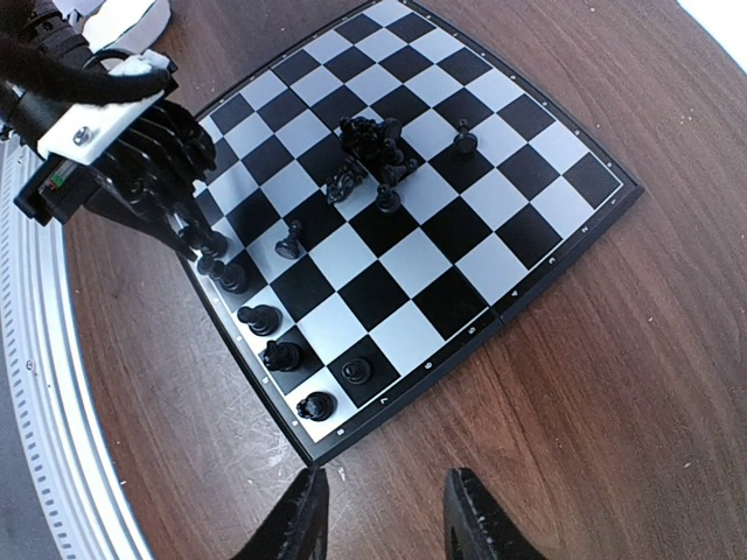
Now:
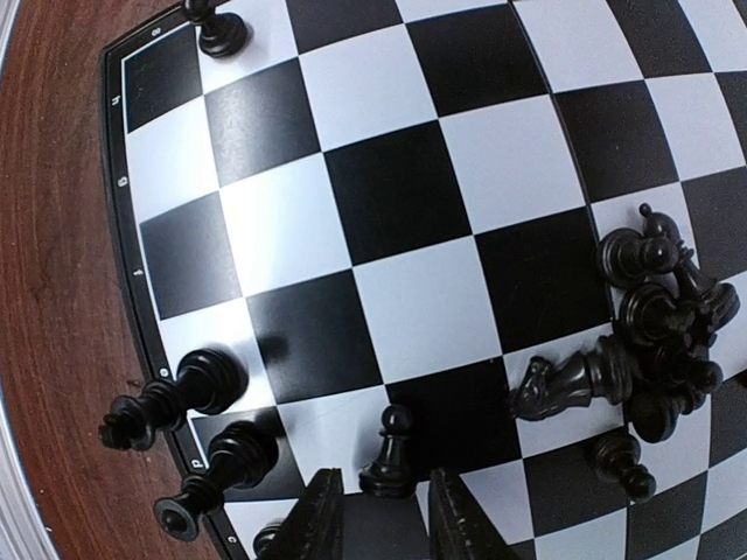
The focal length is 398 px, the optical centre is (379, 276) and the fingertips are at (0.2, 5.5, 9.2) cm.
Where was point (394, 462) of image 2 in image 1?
[290, 240]
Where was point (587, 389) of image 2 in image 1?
[352, 179]
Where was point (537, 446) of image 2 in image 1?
[351, 213]
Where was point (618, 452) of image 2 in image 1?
[382, 195]
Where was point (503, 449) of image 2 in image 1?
[337, 220]
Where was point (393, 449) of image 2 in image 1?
[290, 236]
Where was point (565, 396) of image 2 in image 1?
[345, 185]
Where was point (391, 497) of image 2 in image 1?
[287, 253]
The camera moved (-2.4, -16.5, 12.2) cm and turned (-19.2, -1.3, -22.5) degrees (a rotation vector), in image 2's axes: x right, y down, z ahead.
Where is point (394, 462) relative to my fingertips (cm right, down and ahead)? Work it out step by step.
Same point in image 1: (290, 240)
Lens distortion: significant, but it mostly cancels in the depth
Without the rotation = (290, 240) rotated by (19.2, 1.3, 22.5) degrees = (341, 65)
Shift in y = 65 - 462 = -397 px
Pixels from centre = 65 - 276 = -211 px
Depth = (focal length × move down - pixels from centre × move ahead) / shift = (398 × (-16.5) - (-211) × 12.2) / (-397) = (-6567 - (-2574.2)) / (-397) = -3992.8 / (-397) = 10.1 cm
Right of the camera ≈ 0.4 cm
Down from the camera ≈ 5.1 cm
Offset = (right, down, depth) - fingertips = (0.4, 5.1, 10.1) - (0.2, 5.5, 9.2) = (0.2, -0.4, 0.9) cm
Between the fingers? maybe
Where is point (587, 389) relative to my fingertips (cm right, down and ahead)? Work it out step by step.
Same point in image 1: (352, 179)
Lens distortion: significant, but it mostly cancels in the depth
Without the rotation = (352, 179) rotated by (19.2, 1.3, 22.5) degrees = (432, 21)
Shift in y = 21 - 389 = -368 px
Pixels from centre = 21 - 276 = -255 px
Depth = (focal length × move down - pixels from centre × move ahead) / shift = (398 × (-16.5) - (-255) × 12.2) / (-368) = (-6567 - (-3111)) / (-368) = -3456 / (-368) = 9.4 cm
Right of the camera ≈ 5.6 cm
Down from the camera ≈ 3.0 cm
Offset = (right, down, depth) - fingertips = (5.6, 3.0, 9.4) - (0.2, 5.5, 9.2) = (5.4, -2.5, 0.2) cm
Between the fingers? no
